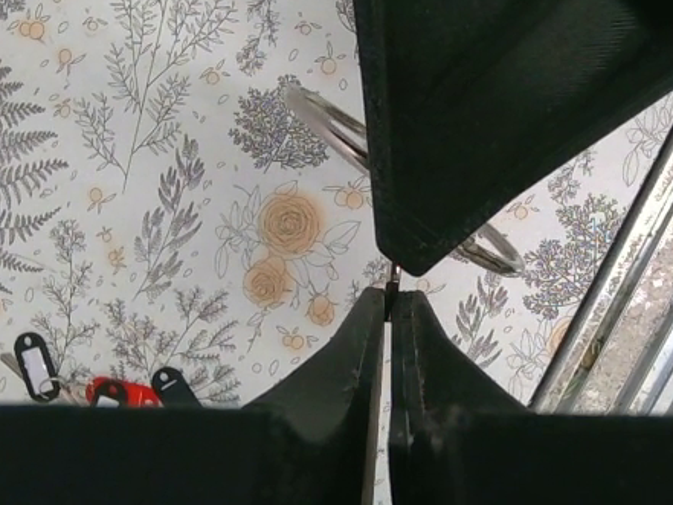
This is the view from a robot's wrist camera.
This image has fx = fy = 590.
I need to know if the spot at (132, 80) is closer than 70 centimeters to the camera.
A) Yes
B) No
A)
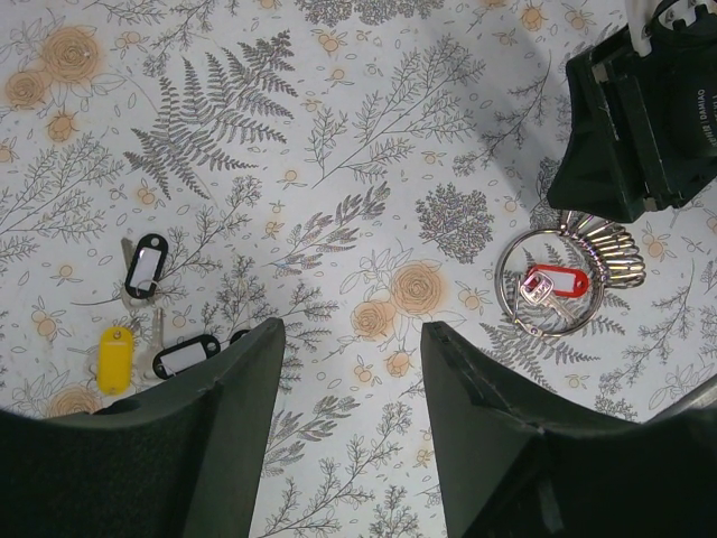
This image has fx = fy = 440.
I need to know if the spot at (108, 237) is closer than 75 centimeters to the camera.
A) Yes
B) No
A)
